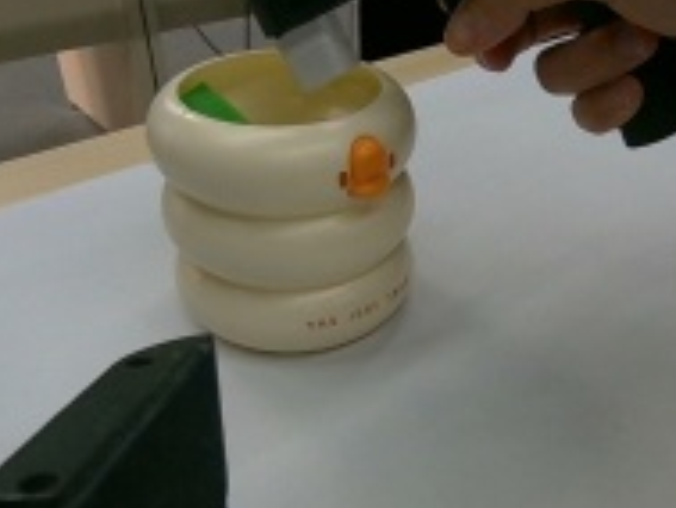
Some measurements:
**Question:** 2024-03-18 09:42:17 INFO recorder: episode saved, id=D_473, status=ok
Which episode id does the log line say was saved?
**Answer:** The log line gives the episode id as D_473.

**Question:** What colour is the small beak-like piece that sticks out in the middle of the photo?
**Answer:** It is orange.

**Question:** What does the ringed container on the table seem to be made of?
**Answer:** It seems to be made of smooth, glossy plastic or ceramic.

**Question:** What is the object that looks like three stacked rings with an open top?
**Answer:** It is a round container, like a pen holder or small bin.

**Question:** Need depth of the holder seen at (284,212) from the camera.
**Answer:** 28.6 cm.

